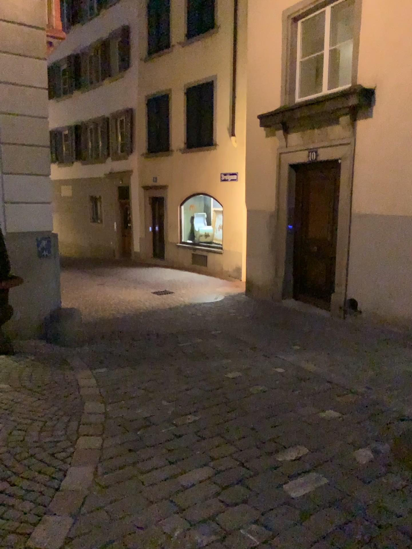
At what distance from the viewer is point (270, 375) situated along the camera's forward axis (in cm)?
419

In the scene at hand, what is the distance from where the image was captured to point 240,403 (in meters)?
3.55

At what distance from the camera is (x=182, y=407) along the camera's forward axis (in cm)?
348

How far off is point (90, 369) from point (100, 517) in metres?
2.32

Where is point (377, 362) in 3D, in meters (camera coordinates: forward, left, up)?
(4.53, -1.71, -0.93)

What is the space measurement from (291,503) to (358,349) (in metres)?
3.00

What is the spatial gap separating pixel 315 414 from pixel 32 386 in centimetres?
228

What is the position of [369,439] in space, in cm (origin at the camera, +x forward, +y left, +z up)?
(293, -105, -110)

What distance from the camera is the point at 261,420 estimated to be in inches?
127

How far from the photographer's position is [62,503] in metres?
2.22

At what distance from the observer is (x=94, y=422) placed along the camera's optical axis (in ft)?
10.4

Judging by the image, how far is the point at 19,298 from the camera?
4781 mm

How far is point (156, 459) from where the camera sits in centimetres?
269

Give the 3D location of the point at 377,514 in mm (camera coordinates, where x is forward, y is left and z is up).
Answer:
(2150, -814, -1163)

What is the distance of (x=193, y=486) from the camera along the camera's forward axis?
2.39 m

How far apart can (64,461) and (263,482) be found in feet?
3.75
